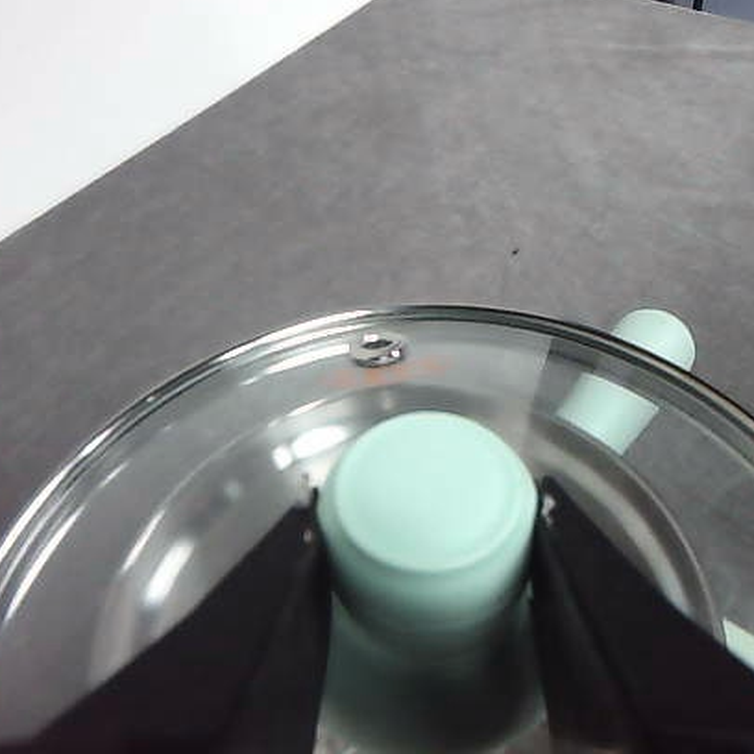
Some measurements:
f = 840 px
Input: A hand reaching in from which edge of the photo is less likely to knock the lid, left or right?
Output: Right
Input: If someone pokes the right side of the lid from the camera's perspective, does it slide closer or farther with respect to the mint-green knob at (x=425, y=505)?
Output: Farther
